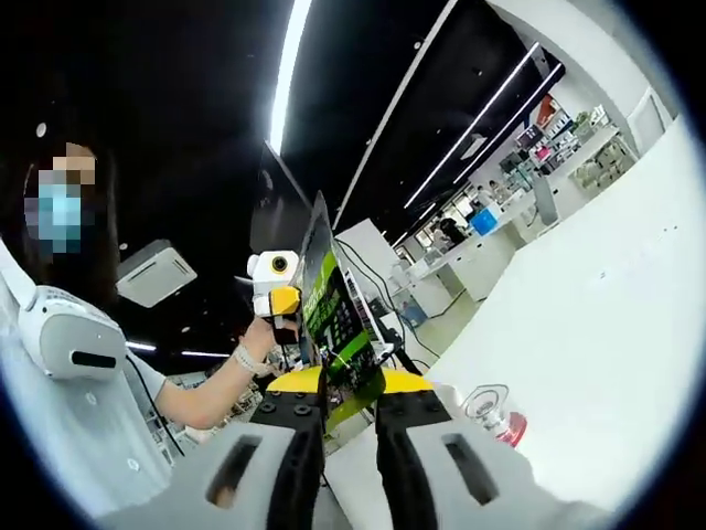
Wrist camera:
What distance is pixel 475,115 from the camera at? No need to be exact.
3.37 metres
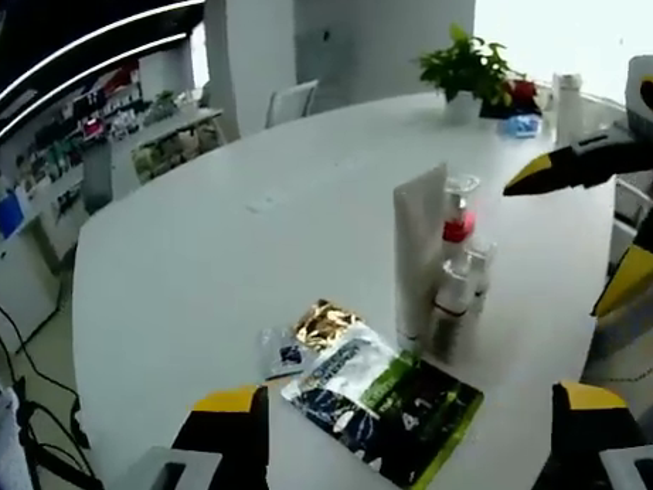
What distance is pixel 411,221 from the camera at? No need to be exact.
0.18 metres
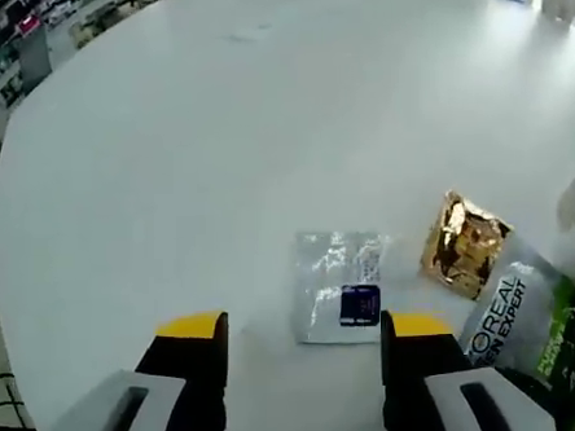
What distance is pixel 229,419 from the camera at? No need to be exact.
0.11 metres
